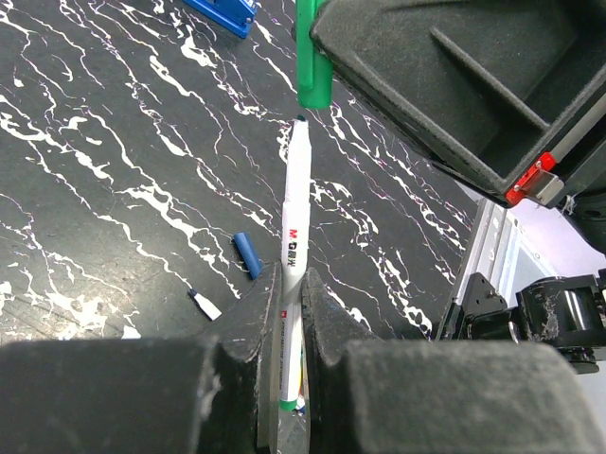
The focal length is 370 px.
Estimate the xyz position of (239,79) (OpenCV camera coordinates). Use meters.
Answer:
(-0.064, -0.168, 0.417)

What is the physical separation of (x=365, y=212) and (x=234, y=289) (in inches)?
7.87

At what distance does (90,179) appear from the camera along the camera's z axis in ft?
0.93

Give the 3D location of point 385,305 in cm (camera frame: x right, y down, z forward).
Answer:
(9.6, 8.1, 39.8)

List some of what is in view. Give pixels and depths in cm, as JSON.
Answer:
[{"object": "green pen", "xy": [294, 203], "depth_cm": 13.0}]

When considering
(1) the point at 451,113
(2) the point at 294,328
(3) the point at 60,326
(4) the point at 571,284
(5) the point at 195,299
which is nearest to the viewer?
(1) the point at 451,113

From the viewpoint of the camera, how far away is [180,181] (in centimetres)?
32.5

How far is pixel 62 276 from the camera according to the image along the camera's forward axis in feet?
0.81

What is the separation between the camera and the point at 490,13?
111mm

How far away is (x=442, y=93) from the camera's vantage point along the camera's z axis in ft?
0.38

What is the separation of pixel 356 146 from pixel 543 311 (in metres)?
0.28

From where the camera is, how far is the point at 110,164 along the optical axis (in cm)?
29.7

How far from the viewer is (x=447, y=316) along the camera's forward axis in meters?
0.44

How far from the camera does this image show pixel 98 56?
331mm

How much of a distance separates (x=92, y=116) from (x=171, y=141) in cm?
6.6

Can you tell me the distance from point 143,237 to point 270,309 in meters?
0.22

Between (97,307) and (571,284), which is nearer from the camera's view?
(97,307)

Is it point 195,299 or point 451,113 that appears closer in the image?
point 451,113
